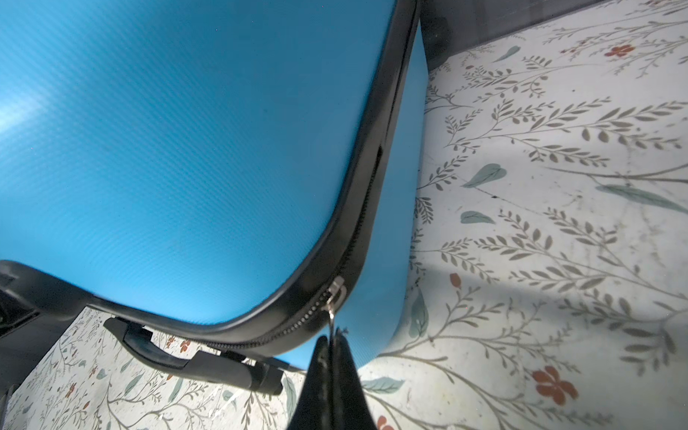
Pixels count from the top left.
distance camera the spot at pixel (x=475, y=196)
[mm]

200

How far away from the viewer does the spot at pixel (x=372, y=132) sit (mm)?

119

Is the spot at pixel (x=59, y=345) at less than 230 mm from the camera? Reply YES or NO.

NO

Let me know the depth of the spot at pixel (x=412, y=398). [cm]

14.8

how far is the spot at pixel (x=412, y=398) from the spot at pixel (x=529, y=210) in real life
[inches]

5.3

